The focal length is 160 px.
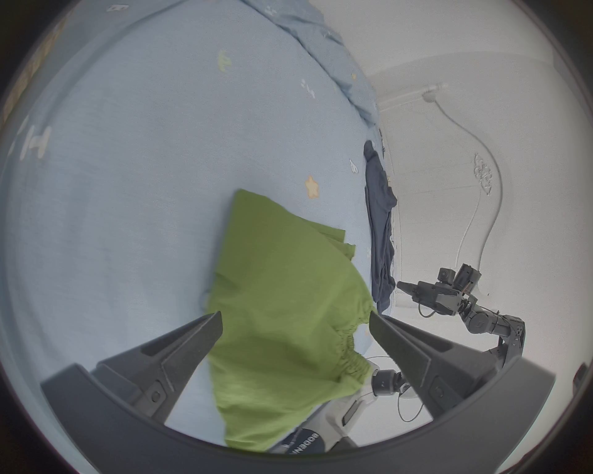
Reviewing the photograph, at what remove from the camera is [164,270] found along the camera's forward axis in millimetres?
98

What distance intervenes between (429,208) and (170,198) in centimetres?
99.3

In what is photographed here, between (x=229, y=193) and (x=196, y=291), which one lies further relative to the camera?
(x=229, y=193)

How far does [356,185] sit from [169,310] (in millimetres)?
452

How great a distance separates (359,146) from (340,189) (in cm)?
27.7

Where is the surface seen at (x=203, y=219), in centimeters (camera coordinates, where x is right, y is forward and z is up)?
(-7.9, 12.5, 1.5)

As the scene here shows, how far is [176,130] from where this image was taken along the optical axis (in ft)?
0.34

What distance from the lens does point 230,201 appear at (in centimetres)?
14.5

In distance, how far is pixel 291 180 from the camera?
0.21 metres

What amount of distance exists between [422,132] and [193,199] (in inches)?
46.93

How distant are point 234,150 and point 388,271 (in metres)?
0.65

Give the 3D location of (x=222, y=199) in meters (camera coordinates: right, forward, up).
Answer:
(-0.069, 0.138, 0.035)

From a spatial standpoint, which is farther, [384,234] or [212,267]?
[384,234]

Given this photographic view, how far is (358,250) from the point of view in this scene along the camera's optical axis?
38.6 centimetres

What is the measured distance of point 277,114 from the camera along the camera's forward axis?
7.78 inches

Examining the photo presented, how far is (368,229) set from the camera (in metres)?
0.47

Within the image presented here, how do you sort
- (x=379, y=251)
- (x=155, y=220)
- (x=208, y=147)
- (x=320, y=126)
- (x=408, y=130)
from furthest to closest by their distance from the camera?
(x=408, y=130), (x=379, y=251), (x=320, y=126), (x=208, y=147), (x=155, y=220)

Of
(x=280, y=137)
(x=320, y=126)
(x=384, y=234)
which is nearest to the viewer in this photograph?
(x=280, y=137)

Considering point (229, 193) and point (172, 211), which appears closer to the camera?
point (172, 211)

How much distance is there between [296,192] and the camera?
0.22 meters

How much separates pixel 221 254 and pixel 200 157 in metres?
0.09

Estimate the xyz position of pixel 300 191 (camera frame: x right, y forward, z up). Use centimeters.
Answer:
(0.6, 22.6, 6.7)

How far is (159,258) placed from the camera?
0.10m
